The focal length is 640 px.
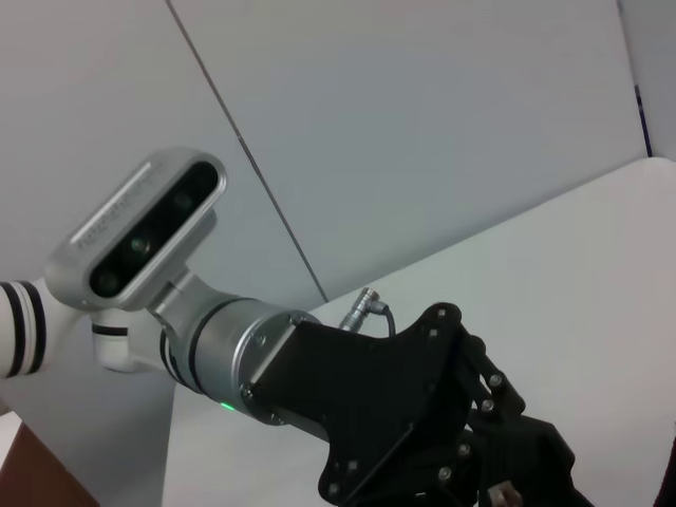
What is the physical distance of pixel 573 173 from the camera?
2.479ft

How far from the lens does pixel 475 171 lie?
733 mm

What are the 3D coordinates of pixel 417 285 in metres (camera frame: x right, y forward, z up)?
(0.080, 0.706, -0.034)

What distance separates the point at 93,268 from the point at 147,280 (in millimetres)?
27

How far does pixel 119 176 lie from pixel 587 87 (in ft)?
1.678

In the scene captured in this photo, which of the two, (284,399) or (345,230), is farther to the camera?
(345,230)

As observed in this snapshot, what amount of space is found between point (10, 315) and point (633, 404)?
0.420m

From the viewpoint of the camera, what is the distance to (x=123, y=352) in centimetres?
37.8

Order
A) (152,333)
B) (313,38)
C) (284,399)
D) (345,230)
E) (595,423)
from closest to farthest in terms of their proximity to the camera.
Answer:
(284,399) → (152,333) → (595,423) → (313,38) → (345,230)

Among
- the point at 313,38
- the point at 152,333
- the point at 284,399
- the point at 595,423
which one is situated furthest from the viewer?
the point at 313,38

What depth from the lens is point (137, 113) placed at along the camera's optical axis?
2.095 feet

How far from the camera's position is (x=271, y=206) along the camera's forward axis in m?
0.707

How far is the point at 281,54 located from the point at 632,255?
1.283 ft

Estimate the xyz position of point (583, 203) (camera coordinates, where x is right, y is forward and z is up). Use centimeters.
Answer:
(26.8, 72.4, 5.8)

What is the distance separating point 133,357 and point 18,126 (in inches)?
14.41

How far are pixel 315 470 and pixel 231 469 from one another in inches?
3.51

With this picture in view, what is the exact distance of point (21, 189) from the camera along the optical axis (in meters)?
0.654

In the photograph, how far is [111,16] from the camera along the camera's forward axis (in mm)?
596

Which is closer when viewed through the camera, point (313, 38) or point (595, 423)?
point (595, 423)

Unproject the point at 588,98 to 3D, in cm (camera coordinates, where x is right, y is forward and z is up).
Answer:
(27.0, 71.5, 17.4)

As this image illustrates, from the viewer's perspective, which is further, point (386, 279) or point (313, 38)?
point (386, 279)

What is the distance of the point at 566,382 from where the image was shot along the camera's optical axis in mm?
512

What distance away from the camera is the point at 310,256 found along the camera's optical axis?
74.4 cm
